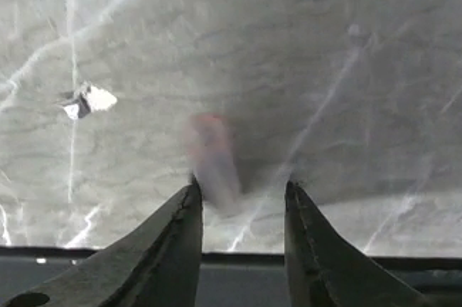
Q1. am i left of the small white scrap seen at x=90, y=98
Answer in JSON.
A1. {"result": false}

